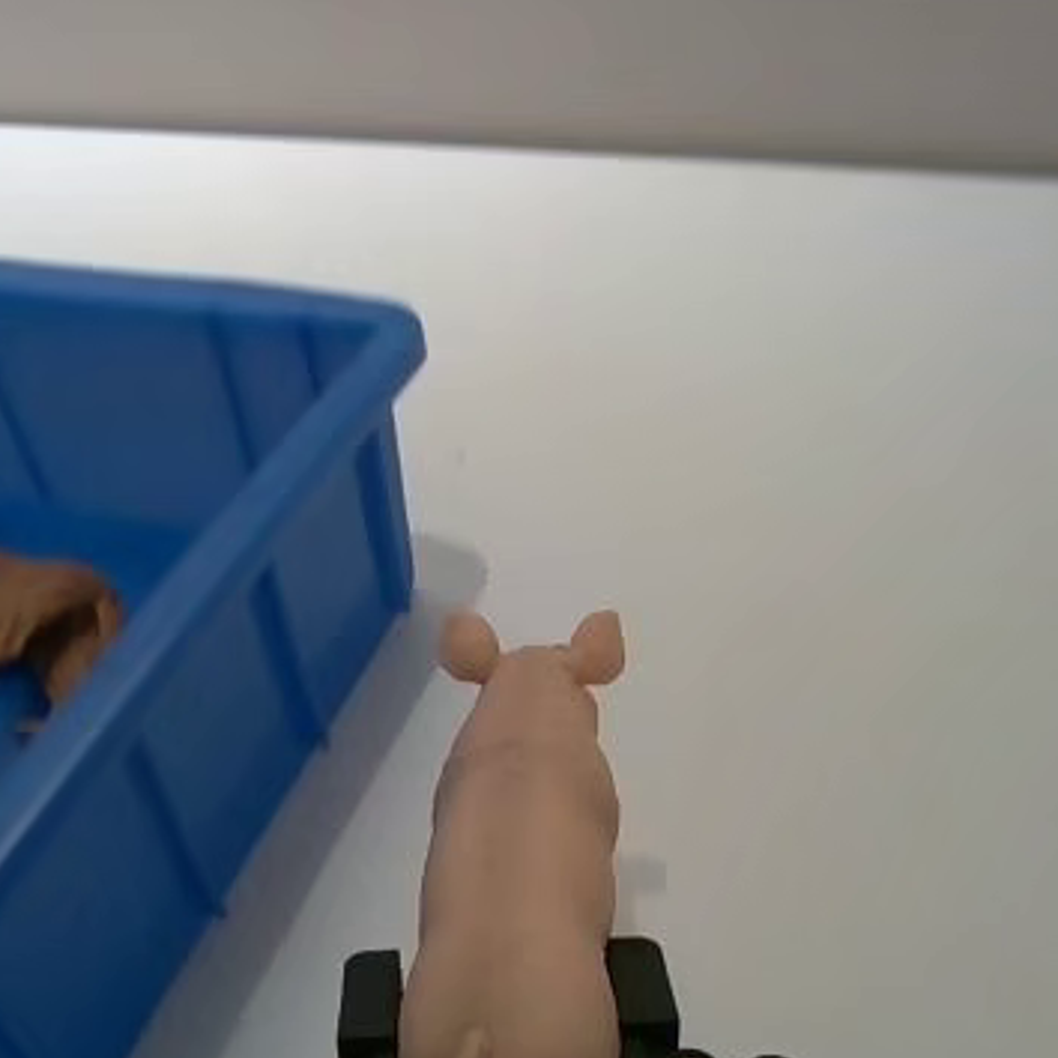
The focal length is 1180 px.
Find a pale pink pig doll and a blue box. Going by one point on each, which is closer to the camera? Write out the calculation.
Pale pink pig doll: at (518, 847), depth ≈ 16.5 cm
Blue box: at (216, 730), depth ≈ 21.9 cm
Comparison: 16.5 < 21.9
Answer: pale pink pig doll
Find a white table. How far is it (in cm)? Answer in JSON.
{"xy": [951, 509], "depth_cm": 30.6}
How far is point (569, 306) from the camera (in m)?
0.398
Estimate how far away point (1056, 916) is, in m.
0.221
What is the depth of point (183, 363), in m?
0.281
